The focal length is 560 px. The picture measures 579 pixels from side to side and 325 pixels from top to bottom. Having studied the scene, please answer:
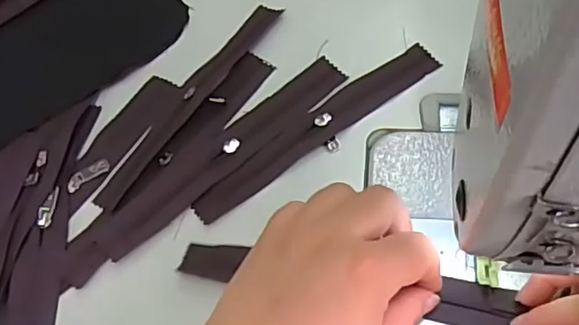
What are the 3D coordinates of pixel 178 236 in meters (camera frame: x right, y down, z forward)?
(-0.065, 0.043, 0.329)

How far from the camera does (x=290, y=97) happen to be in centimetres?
37.4

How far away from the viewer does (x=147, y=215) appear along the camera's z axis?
335 mm

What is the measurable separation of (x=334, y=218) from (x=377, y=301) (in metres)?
0.04

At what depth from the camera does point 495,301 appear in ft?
0.93

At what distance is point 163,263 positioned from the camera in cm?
32.0

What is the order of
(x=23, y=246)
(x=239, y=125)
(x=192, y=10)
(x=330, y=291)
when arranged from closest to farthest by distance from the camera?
1. (x=330, y=291)
2. (x=23, y=246)
3. (x=239, y=125)
4. (x=192, y=10)

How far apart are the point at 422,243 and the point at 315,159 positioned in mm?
115

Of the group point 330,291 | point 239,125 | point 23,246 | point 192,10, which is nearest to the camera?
point 330,291

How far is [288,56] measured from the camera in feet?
1.29

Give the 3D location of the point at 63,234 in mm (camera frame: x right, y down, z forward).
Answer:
(-133, 43, 336)

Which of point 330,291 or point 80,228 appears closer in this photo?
point 330,291

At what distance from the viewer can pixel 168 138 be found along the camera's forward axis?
36.0cm

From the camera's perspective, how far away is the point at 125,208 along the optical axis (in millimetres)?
339

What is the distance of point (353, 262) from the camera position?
227mm

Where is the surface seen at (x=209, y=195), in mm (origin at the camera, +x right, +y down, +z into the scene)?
(-48, 20, 340)

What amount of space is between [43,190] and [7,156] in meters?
0.04

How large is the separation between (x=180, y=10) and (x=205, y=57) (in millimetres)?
57

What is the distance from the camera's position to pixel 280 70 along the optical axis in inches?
15.26

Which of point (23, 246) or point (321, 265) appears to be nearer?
point (321, 265)

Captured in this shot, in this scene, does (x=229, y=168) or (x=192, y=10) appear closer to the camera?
(x=229, y=168)

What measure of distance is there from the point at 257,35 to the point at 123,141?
4.74 inches

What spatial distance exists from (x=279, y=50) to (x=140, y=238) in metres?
0.16
